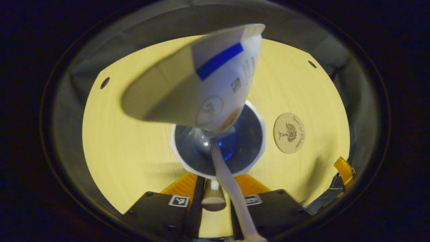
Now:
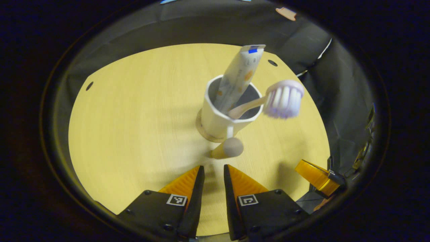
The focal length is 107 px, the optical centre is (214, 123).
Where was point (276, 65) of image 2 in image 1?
[315, 66]
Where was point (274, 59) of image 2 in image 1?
[312, 60]
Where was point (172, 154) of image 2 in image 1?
hidden
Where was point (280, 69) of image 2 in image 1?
[318, 70]
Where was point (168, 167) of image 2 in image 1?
hidden
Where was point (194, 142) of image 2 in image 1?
[266, 150]
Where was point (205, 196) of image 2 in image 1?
hidden
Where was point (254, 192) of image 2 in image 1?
on the gripper
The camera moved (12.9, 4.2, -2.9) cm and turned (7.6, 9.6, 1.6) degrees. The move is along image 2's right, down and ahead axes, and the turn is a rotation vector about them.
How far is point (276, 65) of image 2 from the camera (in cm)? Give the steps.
Same point in image 1: (315, 66)
Lens distortion: too large to triangulate
Estimated depth ≈ 45.6 cm
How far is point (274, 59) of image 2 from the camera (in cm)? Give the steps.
Same point in image 1: (312, 60)
Lens distortion: too large to triangulate
Estimated depth ≈ 48.4 cm
